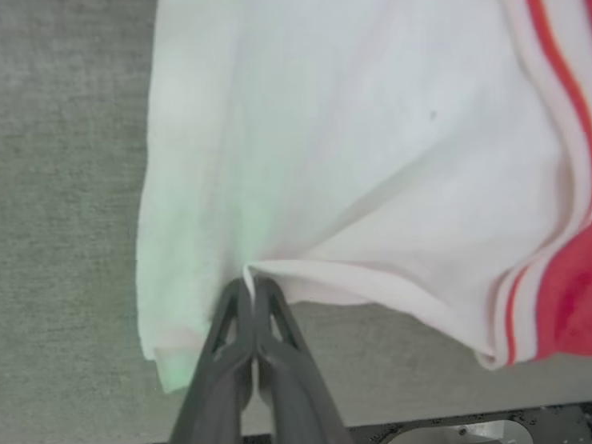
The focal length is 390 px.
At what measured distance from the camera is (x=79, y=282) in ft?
0.392

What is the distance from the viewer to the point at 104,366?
0.425 ft

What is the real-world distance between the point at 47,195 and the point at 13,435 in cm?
9.5

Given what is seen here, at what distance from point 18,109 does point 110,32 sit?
0.035 metres

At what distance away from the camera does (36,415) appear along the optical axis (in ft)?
0.429

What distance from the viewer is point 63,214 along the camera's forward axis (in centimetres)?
11.2

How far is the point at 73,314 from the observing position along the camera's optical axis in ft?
0.401

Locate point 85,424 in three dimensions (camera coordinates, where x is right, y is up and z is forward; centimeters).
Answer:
(-7.8, -7.5, 13.4)

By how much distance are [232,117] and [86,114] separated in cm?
4.5

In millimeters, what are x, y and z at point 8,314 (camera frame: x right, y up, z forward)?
(-96, -31, 119)

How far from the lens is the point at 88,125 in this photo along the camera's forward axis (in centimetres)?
10.6

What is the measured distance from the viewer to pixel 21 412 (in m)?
0.129

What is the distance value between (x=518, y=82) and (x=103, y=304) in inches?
5.46

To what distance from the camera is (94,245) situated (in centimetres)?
11.6

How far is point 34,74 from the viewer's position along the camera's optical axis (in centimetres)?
10.1

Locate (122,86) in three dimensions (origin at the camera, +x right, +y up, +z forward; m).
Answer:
(-0.049, 0.038, 0.105)
